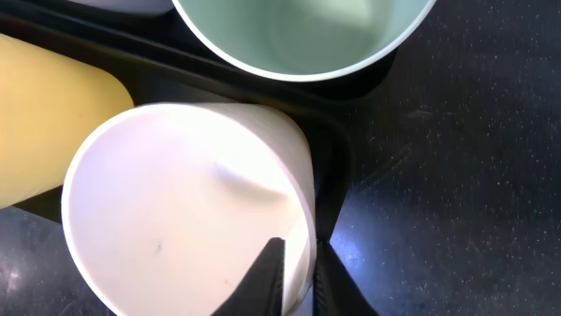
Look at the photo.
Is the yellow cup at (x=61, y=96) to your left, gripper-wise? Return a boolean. true
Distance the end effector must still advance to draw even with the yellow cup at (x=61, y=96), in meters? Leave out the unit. 0.035
